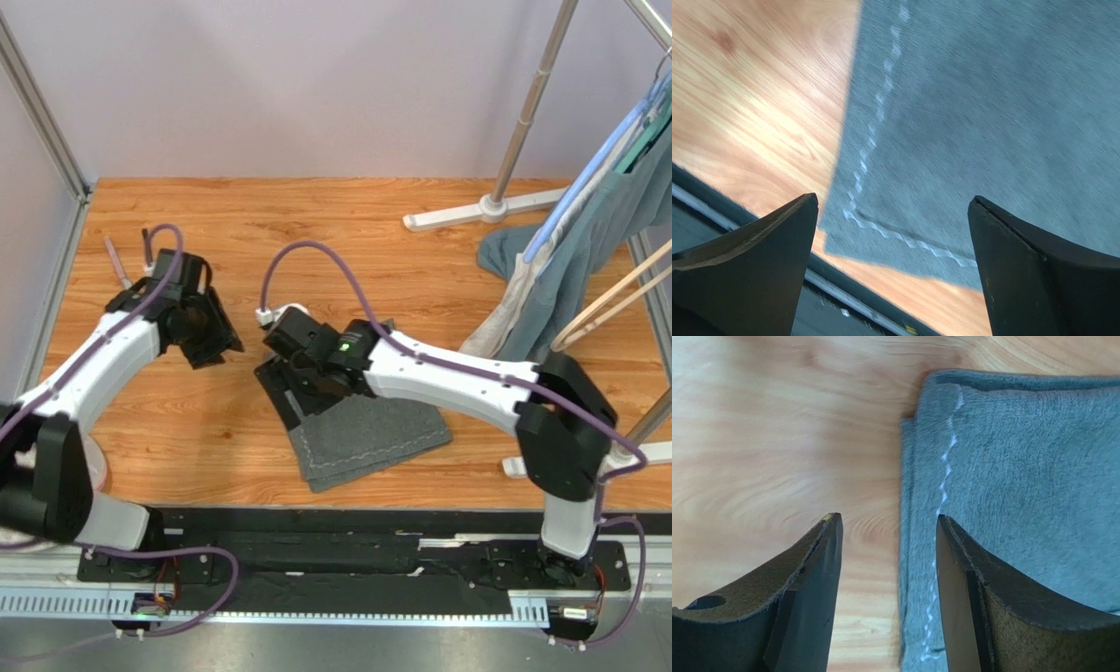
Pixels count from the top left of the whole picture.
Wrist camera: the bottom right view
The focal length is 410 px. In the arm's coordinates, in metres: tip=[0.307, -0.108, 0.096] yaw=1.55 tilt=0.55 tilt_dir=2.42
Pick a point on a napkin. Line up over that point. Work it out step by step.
Napkin: at (1070, 477)
Going straight down, the gripper lands at: (833, 442)
Offset right in the picture ≈ 0.171 m
Offset up in the picture ≈ -0.050 m
Picture right, in the arm's axes = (cos(yaw), sin(yaw)) = (cos(1.55), sin(1.55)) = (0.021, 1.000)
Picture up, in the arm's axes = (-sin(yaw), cos(yaw)) = (-1.000, 0.021)
Move = offset right × picture right + offset up × picture up = 0.171 × (0.021, 1.000) + (-0.050) × (-1.000, 0.021) = (0.054, 0.170) m
Goal = tip + move = (0.307, -0.108) + (0.054, 0.170) = (0.361, 0.062) m
Length of the move = √(0.054² + 0.170²) = 0.178 m
Lined up before moving (within 0.02 m)? 0.178 ≥ 0.02, so no
